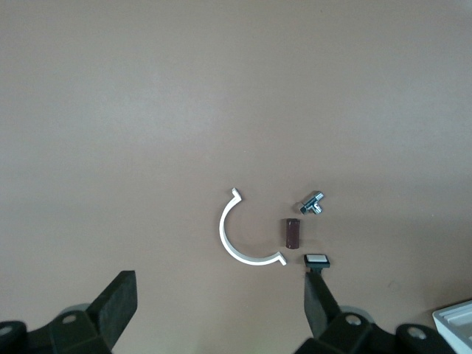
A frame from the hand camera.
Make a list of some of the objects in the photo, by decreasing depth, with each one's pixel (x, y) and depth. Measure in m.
1. white curved plastic piece: [277, 257], 0.631 m
2. dark brown cylinder: [292, 224], 0.610 m

